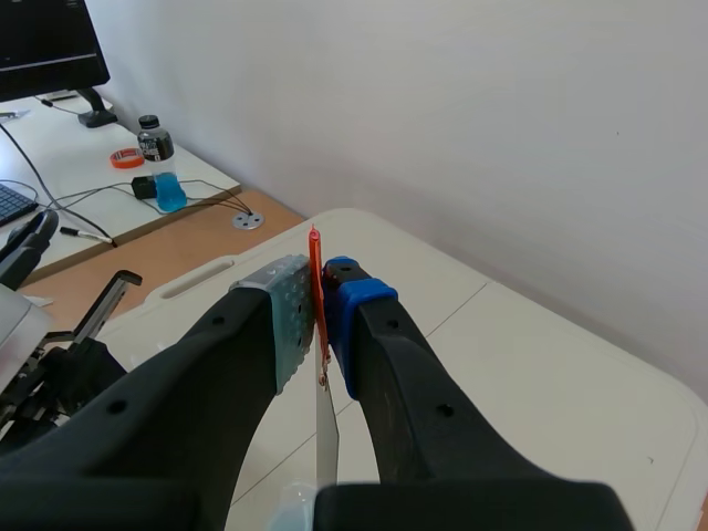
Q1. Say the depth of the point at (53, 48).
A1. Seen from the camera, the point at (53, 48) lies at a depth of 1140 millimeters.

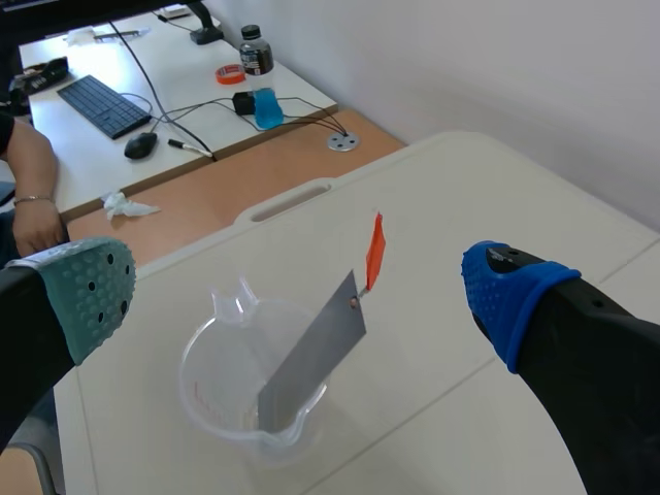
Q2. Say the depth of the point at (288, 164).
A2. Seen from the camera, the point at (288, 164) lies at a depth of 894 millimeters.

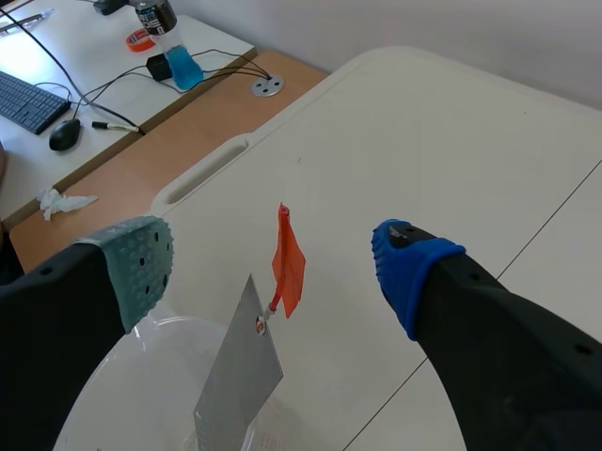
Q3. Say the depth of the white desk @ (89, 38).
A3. Seen from the camera, the white desk @ (89, 38) lies at a depth of 1133 millimeters.

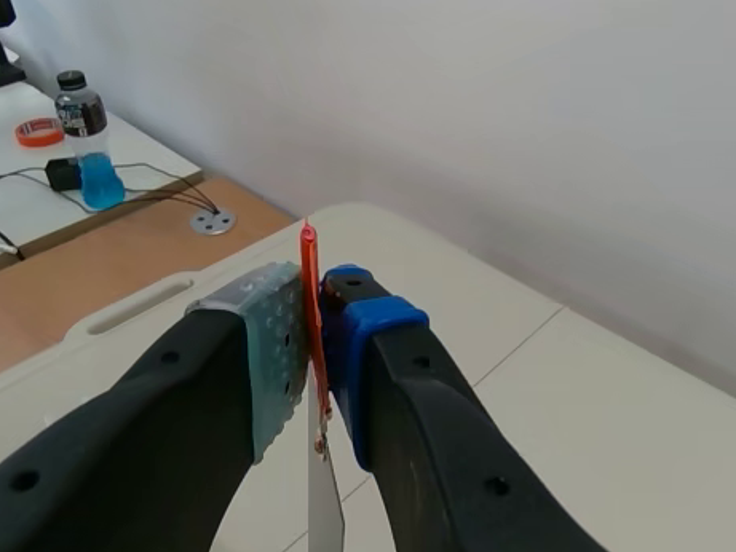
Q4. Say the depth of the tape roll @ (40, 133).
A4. Seen from the camera, the tape roll @ (40, 133) lies at a depth of 1249 millimeters.

